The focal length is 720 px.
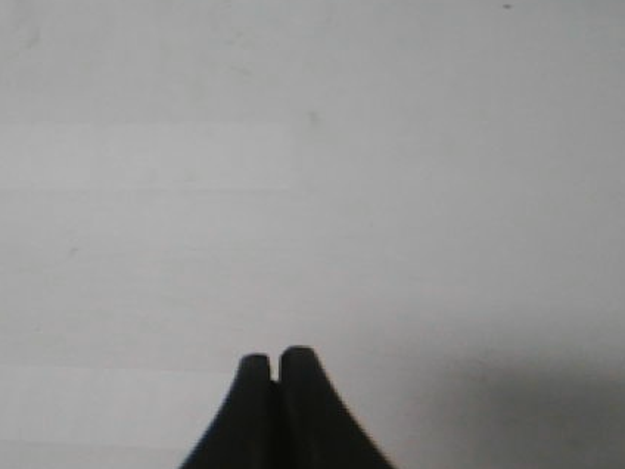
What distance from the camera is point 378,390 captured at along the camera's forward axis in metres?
0.279

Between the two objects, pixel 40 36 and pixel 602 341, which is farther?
pixel 40 36

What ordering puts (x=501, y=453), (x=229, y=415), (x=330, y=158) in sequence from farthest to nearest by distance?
(x=330, y=158), (x=501, y=453), (x=229, y=415)

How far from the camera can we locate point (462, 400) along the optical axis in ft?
0.908

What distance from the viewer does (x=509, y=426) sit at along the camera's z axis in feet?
0.901

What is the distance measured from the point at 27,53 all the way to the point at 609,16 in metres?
0.243

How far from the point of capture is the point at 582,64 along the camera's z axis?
29.6cm

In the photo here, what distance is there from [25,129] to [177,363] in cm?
11.7

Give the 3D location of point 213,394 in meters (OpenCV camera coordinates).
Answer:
(-0.039, 0.062, 0.281)

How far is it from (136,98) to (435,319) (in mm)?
152

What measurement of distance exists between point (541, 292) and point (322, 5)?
0.148m

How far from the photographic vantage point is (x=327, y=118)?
29.7cm

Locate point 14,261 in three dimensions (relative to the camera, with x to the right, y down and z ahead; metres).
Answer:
(-0.121, 0.011, 0.290)

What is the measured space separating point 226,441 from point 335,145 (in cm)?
21.8

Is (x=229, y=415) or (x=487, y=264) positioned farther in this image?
(x=487, y=264)

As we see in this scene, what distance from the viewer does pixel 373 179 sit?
29.2 cm

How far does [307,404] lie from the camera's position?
9.5 cm

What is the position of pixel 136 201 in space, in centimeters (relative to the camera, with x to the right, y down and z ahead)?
(-7.2, -1.4, 29.3)

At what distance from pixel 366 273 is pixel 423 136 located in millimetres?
61

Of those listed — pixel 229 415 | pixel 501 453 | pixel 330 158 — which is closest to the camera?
pixel 229 415

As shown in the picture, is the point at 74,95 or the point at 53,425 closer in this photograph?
the point at 53,425

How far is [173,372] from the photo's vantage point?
0.282 m

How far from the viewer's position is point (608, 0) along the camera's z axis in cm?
30.1
